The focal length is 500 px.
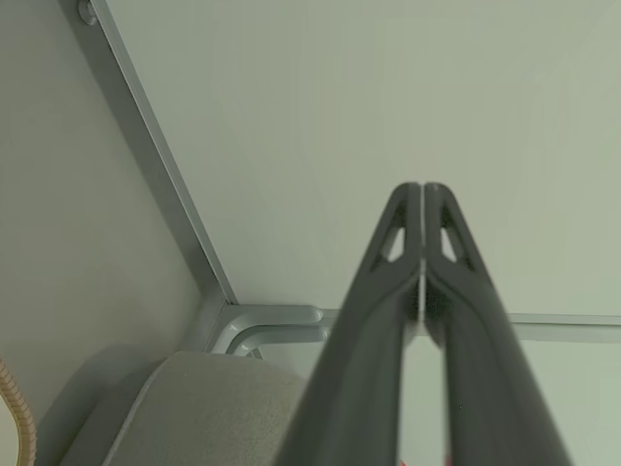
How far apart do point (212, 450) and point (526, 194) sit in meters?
0.510

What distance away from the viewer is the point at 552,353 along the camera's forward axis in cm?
84.2

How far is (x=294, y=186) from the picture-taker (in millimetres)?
744

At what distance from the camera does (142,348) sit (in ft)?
2.797

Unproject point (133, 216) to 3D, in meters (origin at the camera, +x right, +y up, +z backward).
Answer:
(-0.266, 0.028, -0.817)

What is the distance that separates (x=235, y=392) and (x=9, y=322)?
27.2 centimetres

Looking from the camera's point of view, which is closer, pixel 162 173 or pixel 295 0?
pixel 295 0

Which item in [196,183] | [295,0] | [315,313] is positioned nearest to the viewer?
[295,0]

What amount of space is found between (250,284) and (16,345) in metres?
0.368

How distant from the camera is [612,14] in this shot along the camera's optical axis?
45.3 cm

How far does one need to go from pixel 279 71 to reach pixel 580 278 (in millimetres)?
551

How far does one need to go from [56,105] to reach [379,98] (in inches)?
16.12

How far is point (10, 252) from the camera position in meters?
0.621

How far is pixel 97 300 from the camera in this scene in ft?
2.472

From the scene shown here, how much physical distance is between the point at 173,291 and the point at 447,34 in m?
0.644

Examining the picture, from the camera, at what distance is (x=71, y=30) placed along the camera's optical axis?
26.76 inches

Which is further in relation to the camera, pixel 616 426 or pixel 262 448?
pixel 616 426

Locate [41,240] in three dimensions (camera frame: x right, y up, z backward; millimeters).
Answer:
(-319, -6, -661)

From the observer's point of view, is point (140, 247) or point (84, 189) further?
point (140, 247)

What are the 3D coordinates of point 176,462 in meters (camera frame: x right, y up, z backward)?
(-0.147, -0.260, -0.626)

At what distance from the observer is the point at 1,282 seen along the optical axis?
2.011ft

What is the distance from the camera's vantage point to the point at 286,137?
0.686 m

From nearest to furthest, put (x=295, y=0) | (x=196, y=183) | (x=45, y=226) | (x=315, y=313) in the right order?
(x=295, y=0) < (x=45, y=226) < (x=196, y=183) < (x=315, y=313)
